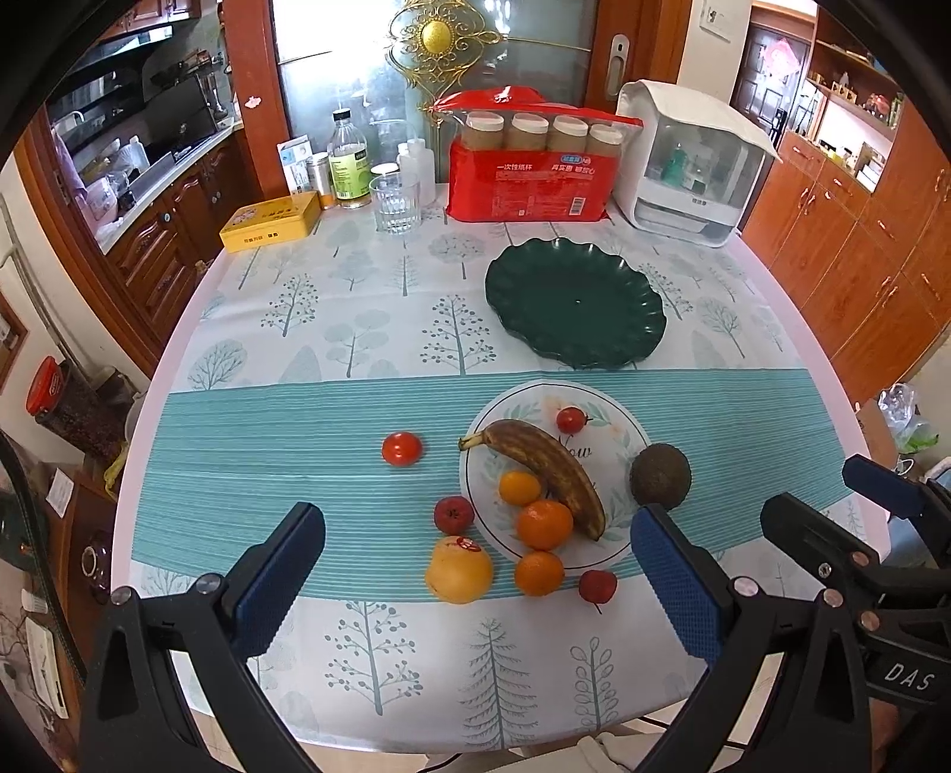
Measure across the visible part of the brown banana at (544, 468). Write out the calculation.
True span: about 13.0 cm
Edge pixels: (484, 428), (602, 508)
Span in the image = sqrt((602 - 484)^2 + (508 - 428)^2) = 143 px
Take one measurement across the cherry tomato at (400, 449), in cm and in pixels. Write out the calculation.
True span: about 3.7 cm
Edge pixels: (381, 449), (422, 449)
Span in the image = 422 - 381 = 41 px
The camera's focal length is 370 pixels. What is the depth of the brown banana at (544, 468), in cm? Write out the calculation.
Depth = focal length * true span / span in the image = 370 * 13.0 / 143 = 33.6 cm
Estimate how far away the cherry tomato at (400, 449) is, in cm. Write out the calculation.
Depth = focal length * true span / span in the image = 370 * 3.7 / 41 = 33.4 cm
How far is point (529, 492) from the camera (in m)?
0.304
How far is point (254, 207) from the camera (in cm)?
54.1
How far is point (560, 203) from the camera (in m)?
0.541
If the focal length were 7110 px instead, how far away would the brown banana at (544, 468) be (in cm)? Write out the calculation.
Depth = focal length * true span / span in the image = 7110 * 13.0 / 143 = 646.4 cm
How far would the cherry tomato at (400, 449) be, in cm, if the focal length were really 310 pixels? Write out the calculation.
Depth = focal length * true span / span in the image = 310 * 3.7 / 41 = 28.0 cm
